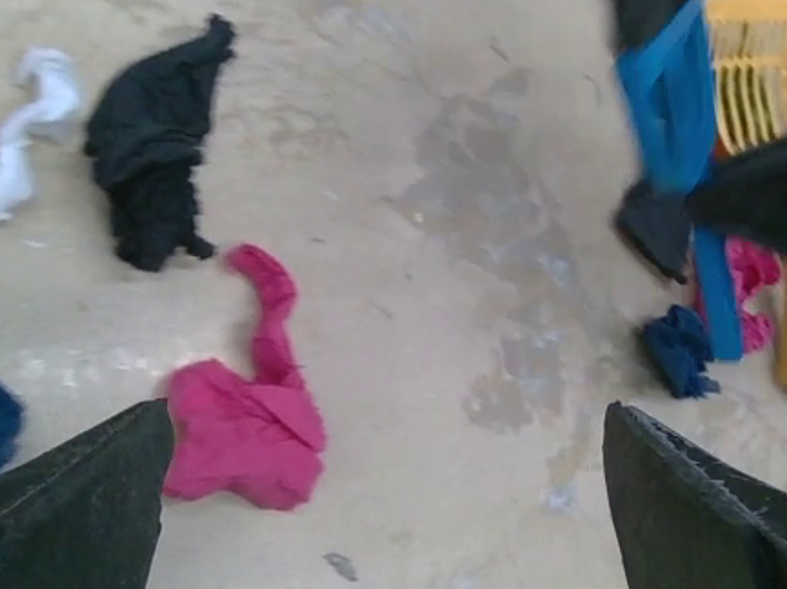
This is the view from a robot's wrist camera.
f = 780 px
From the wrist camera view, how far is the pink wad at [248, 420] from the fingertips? 9.9 cm.
